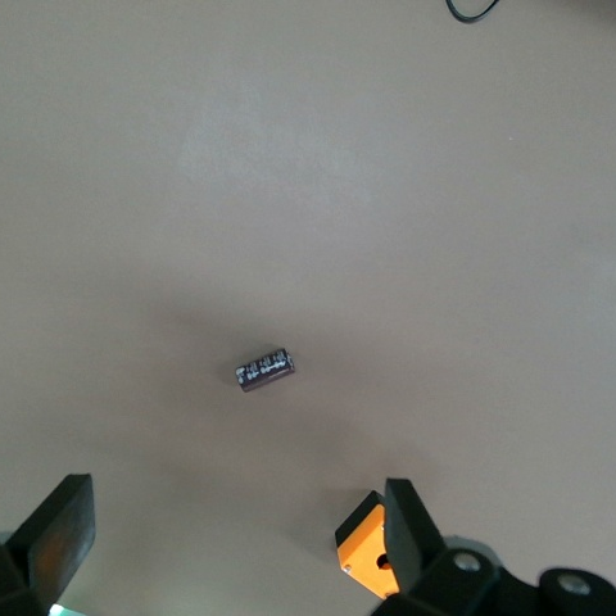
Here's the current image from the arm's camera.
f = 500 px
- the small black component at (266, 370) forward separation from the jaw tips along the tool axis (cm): 38
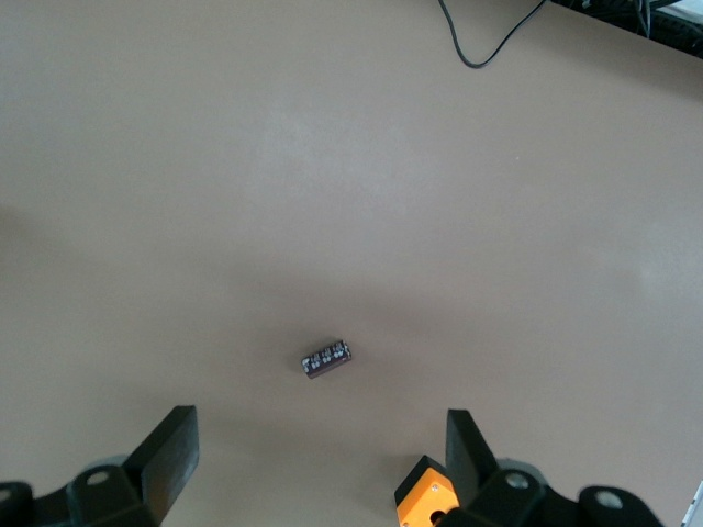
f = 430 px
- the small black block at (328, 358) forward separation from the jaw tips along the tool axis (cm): 39
